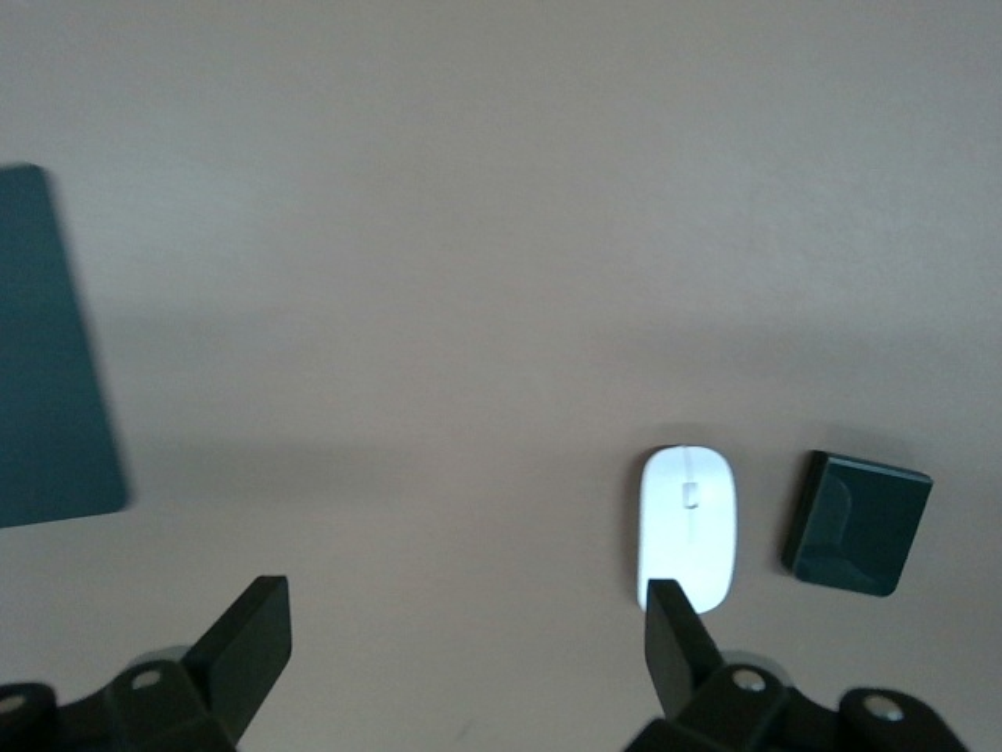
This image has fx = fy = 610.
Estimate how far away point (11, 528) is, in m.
0.371
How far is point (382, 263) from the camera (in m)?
0.351
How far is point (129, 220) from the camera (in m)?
0.342
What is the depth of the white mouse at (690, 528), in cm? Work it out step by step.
True size ≈ 5.6 cm
Edges: (639, 527), (734, 529)
Size in pixels = √((734 - 639)² + (529 - 527)²) = 95 px
Distance from the camera = focal length × true size / size in pixels = 610 × 5.6 / 95 = 36.0 cm
